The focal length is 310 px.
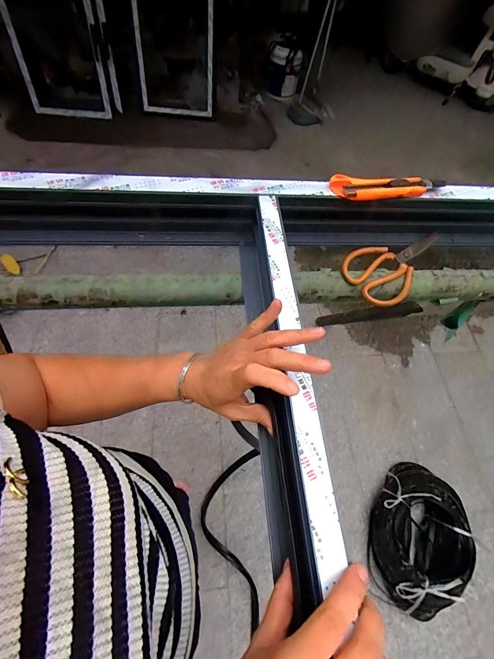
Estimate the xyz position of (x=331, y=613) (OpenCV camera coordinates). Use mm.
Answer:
(56, 187, 207)

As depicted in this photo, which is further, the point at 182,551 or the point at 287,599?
the point at 182,551

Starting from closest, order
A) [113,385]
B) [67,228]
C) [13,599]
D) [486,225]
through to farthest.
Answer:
[13,599] < [113,385] < [67,228] < [486,225]

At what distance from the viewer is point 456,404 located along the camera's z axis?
1615 millimetres

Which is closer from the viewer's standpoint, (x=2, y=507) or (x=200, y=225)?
(x=2, y=507)

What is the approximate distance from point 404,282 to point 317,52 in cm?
247.7

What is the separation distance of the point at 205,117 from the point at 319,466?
8.276ft

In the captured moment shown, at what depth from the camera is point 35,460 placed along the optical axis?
0.240 meters

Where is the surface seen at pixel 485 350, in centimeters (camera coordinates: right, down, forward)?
(133.0, 11.5, 175.0)

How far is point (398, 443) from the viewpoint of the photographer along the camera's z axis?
1417 millimetres

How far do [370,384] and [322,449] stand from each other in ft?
4.631

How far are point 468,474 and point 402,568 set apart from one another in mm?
547

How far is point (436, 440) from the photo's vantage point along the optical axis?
1.425 meters

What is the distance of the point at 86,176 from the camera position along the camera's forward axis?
42.1cm

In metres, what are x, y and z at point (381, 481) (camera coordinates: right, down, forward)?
(0.580, 0.658, 1.353)

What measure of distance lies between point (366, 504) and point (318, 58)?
2781mm

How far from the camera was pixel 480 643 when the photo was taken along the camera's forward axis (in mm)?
1113

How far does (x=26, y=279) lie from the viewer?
1.409 ft

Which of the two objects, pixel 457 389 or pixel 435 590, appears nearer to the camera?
pixel 435 590

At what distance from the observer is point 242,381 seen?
0.283 meters

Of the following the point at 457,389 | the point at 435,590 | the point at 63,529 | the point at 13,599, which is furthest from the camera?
the point at 457,389

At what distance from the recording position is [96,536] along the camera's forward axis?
0.787ft

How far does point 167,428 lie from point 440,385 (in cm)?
134.6
